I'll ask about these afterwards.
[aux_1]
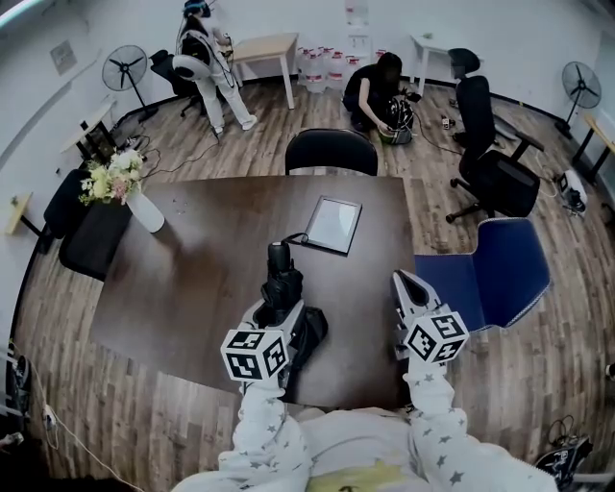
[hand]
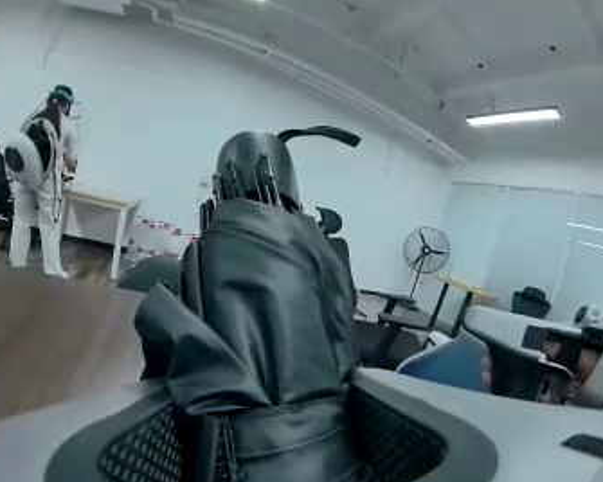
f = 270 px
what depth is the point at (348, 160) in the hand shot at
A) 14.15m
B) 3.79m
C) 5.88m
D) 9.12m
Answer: B) 3.79m
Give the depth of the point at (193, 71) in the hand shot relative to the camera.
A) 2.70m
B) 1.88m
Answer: A) 2.70m
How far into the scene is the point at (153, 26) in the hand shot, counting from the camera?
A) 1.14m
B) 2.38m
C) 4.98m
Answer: B) 2.38m
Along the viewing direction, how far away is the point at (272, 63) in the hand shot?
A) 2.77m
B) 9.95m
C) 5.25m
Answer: A) 2.77m
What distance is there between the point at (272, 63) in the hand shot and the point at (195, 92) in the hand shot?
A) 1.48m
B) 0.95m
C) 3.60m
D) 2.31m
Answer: B) 0.95m
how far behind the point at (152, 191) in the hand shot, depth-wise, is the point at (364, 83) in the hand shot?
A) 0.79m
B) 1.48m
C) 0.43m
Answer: A) 0.79m
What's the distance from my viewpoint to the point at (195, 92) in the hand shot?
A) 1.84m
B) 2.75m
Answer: B) 2.75m
